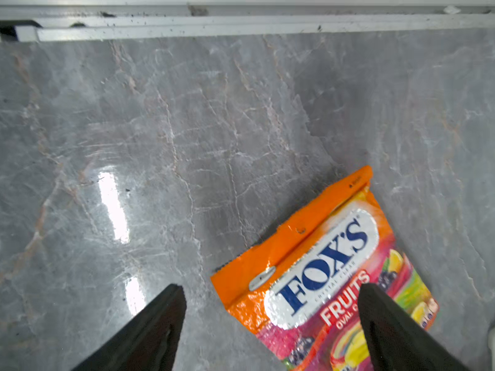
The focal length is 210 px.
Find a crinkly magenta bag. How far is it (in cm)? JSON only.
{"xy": [289, 287], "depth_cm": 14.4}
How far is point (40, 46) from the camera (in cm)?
11.3
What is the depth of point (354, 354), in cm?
16.5
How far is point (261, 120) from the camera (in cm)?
14.7
